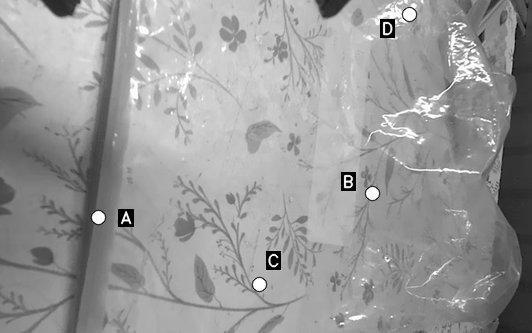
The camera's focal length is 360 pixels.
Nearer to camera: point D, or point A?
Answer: Of point D and point A, the shallower in depth is point A.
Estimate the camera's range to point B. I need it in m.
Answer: Measured from the camera, point B is 0.287m away.
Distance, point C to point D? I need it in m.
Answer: distance from point C to point D is roughly 0.250m
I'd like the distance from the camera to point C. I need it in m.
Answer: The range from the camera to point C is 0.195m.
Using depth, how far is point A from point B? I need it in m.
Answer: Point A and point B sit about 0.213m from each other.
